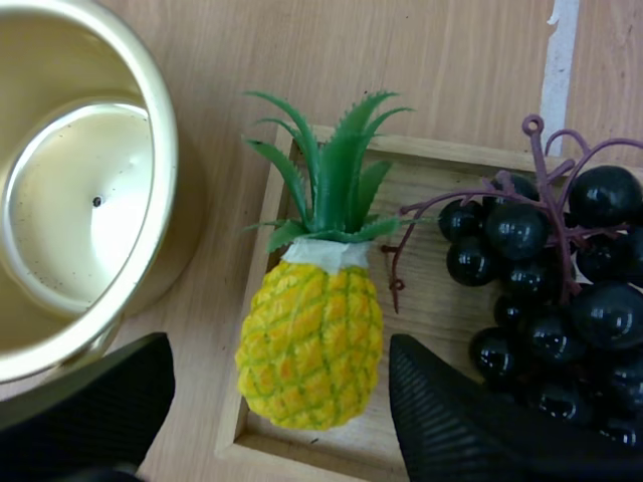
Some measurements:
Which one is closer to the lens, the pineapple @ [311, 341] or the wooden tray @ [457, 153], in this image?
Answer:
The pineapple.
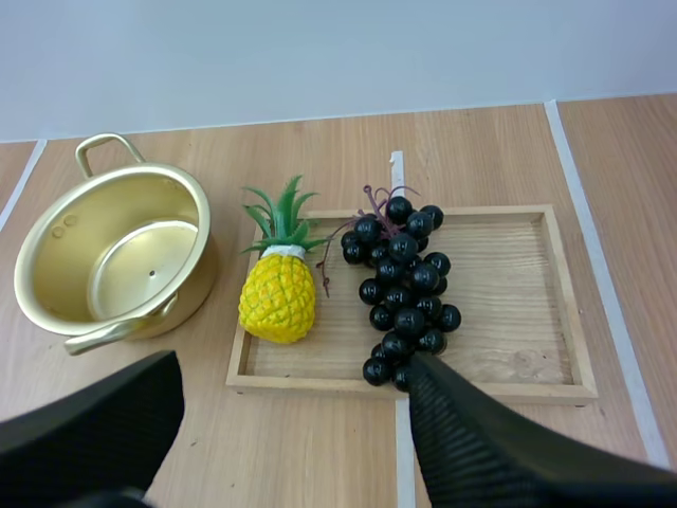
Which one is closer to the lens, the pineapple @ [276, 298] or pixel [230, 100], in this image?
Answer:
The pineapple @ [276, 298].
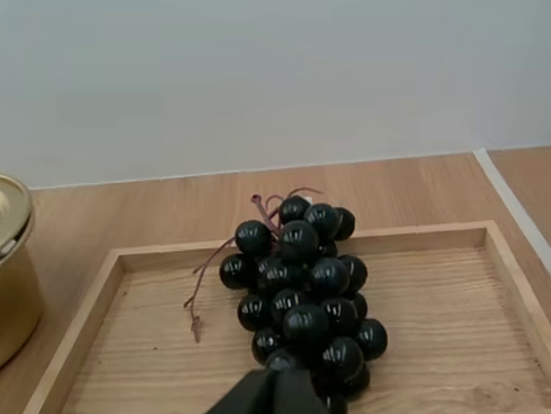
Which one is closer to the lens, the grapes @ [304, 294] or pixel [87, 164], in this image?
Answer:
The grapes @ [304, 294].
